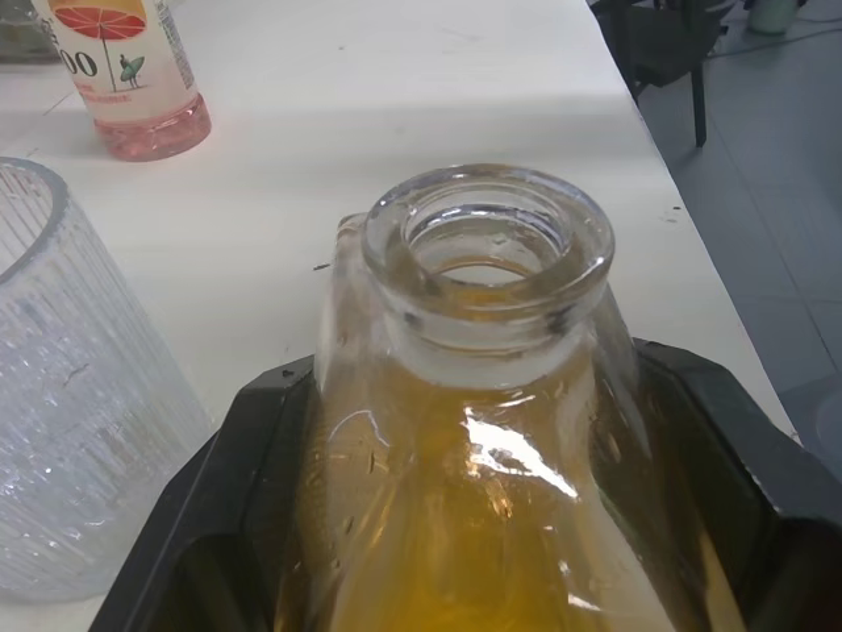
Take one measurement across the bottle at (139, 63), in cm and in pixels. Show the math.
True span ≈ 5.7 cm
Edges: (77, 88), (182, 47)
Span in pixels = √((182 - 77)² + (88 - 47)²) = 113 px
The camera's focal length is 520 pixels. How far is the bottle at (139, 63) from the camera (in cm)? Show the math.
Depth = focal length × true span / span in pixels = 520 × 5.7 / 113 = 26.2 cm
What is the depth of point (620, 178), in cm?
25.2
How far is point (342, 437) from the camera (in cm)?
7.4
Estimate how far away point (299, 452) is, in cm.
7.2
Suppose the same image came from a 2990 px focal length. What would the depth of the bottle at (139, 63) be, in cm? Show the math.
Depth = focal length × true span / span in pixels = 2990 × 5.7 / 113 = 150.8 cm
